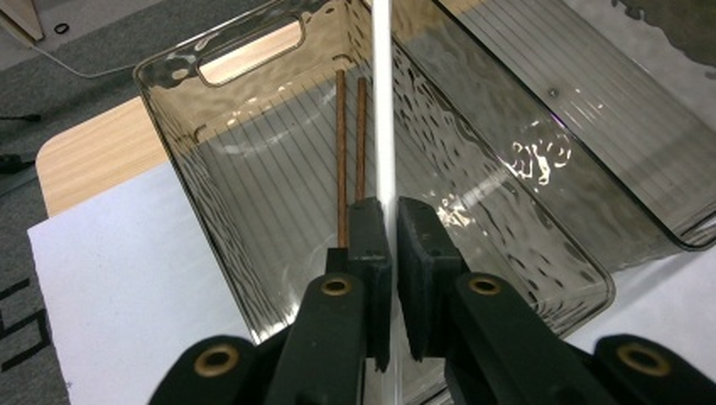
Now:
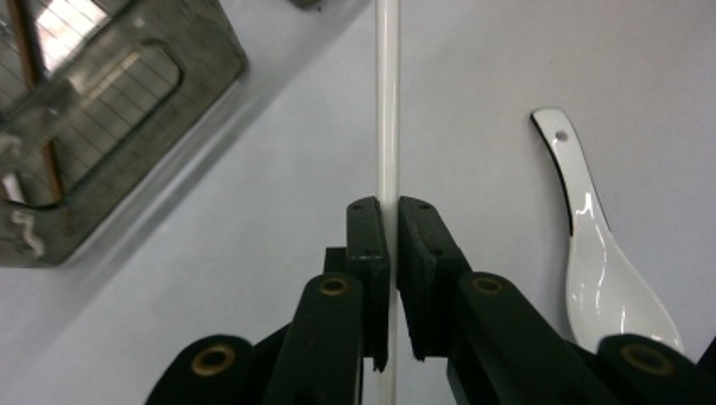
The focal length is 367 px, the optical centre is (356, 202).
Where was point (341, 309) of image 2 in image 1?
on the gripper
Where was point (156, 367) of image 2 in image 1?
out of view
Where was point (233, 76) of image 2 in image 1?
hidden
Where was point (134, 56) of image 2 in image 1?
hidden
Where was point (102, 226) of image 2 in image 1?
out of view
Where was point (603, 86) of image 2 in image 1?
out of view
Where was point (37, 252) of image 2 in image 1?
out of view
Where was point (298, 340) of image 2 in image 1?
on the gripper
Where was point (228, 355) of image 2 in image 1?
on the gripper
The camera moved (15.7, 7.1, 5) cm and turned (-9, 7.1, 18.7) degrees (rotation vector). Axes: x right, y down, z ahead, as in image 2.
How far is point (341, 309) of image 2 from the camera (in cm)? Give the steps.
In image 1: it moves with the camera, so can't triangulate
Estimated depth ≈ 6.4 cm
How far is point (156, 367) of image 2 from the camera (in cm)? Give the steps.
In image 1: out of view, so can't triangulate
Estimated depth ≈ 17.3 cm
